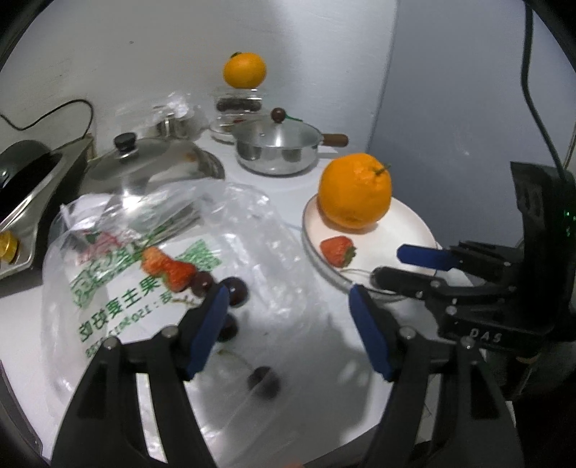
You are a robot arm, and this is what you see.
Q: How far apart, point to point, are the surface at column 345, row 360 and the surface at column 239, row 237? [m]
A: Just about 0.156 meters.
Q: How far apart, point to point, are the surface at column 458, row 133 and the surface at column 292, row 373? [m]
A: Just about 0.509 meters.
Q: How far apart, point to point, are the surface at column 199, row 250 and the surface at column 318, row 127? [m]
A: Just about 0.634 meters.
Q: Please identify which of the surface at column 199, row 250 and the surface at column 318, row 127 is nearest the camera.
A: the surface at column 199, row 250
